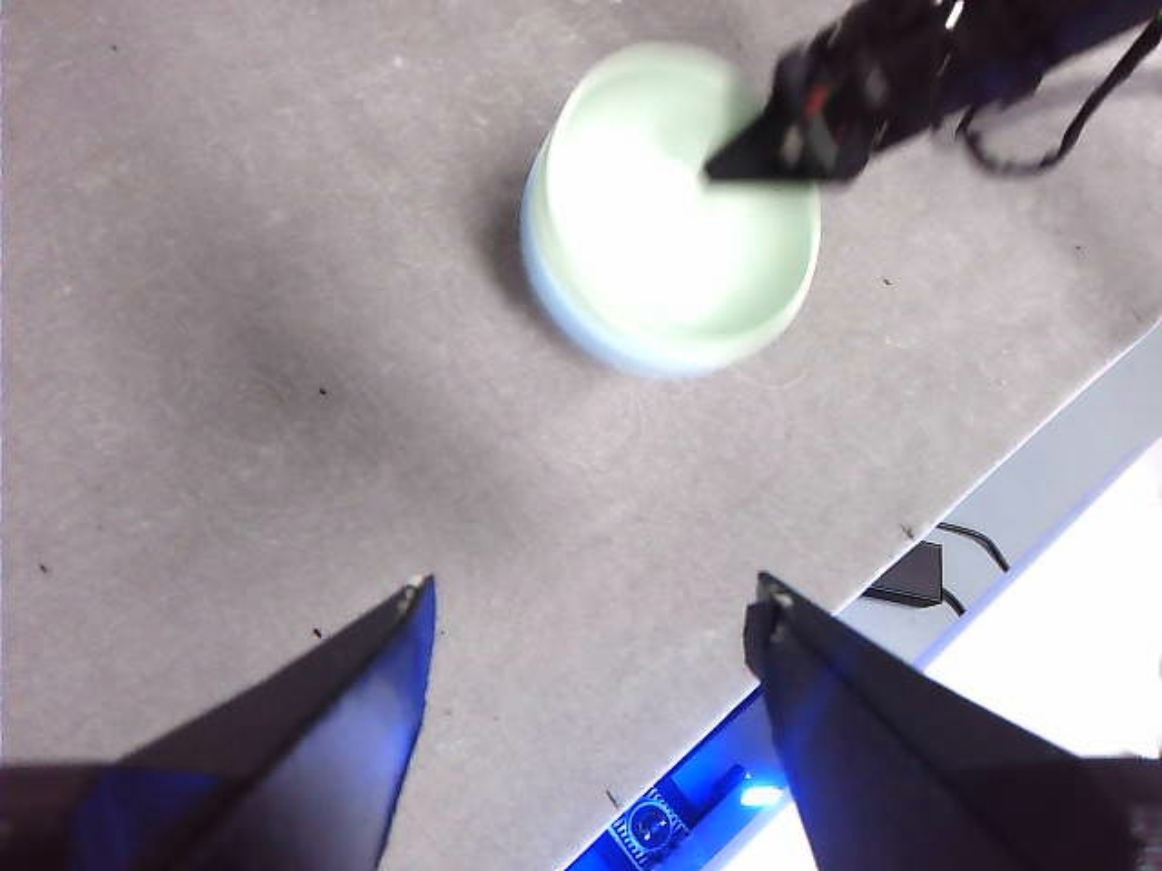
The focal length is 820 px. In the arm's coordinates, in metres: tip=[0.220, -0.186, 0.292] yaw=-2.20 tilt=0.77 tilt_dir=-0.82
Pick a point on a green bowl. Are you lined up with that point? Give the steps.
Green bowl: pixel (676, 273)
Where the gripper would land, going straight down: (490, 722)
Offset right in the image ≈ 0.081 m
Offset up in the image ≈ 0.215 m
Image right, in the arm's axes = (cos(yaw), sin(yaw)) = (cos(-2.20), sin(-2.20)) = (-0.589, -0.808)
Image up, in the arm's axes = (-sin(yaw), cos(yaw)) = (0.808, -0.589)
Move = offset right × image right + offset up × image up = 0.081 × (-0.589, -0.808) + 0.215 × (0.808, -0.589) = (0.126, -0.192) m
Target = tip + move = (0.220, -0.186) + (0.126, -0.192) = (0.346, -0.378) m
Distance to move = √(0.126² + (-0.192)²) = 0.230 m
Lined up (within 0.02 m)? 0.230 ≥ 0.02, so no
